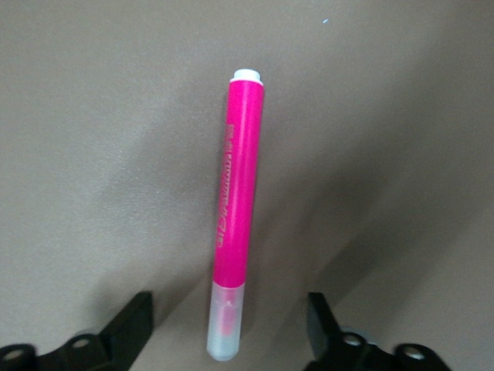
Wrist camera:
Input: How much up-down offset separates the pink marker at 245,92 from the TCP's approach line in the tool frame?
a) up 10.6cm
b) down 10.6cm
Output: a) up 10.6cm
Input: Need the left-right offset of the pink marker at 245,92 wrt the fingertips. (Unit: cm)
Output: Right 0.9cm
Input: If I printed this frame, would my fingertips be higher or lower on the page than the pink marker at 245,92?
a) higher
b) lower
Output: b) lower
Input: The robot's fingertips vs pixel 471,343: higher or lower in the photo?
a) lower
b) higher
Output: b) higher
